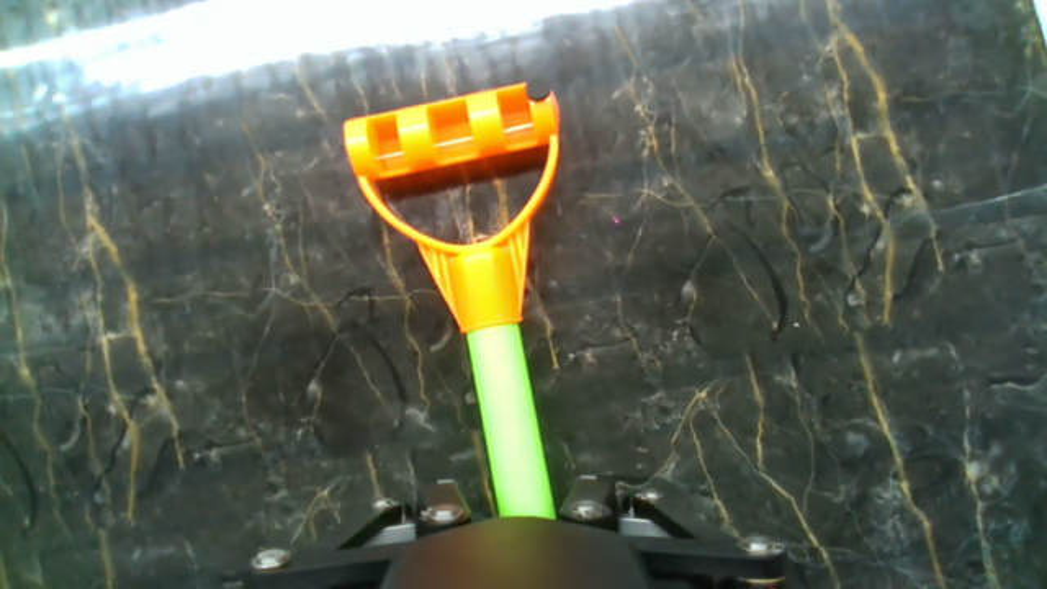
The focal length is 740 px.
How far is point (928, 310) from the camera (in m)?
0.273
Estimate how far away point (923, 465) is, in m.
0.270
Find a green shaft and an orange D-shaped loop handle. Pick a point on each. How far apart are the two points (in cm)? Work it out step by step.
Green shaft: at (514, 452), depth ≈ 22.1 cm
Orange D-shaped loop handle: at (455, 131), depth ≈ 26.9 cm
Difference across the image ≈ 10.8 cm
Depth difference = 26.9 - 22.1 = 4.8 cm
Distance = √(difference across the image² + depth difference²) = √(10.8² + 4.8²) = 11.8 cm
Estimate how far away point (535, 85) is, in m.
0.261
